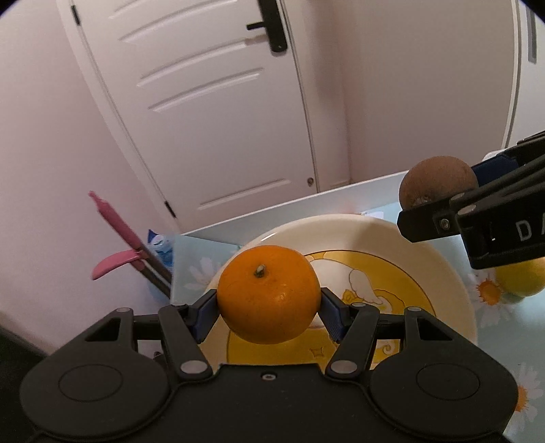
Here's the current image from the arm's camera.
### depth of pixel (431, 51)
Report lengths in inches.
About 15.0 inches from the camera.

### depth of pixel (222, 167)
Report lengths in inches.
About 45.6 inches from the camera.

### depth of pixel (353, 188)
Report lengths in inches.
About 9.3 inches from the camera.

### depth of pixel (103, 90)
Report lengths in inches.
About 29.5 inches from the camera.

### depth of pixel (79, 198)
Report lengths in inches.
About 25.5 inches from the camera.

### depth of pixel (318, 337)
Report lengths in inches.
About 7.0 inches from the camera.

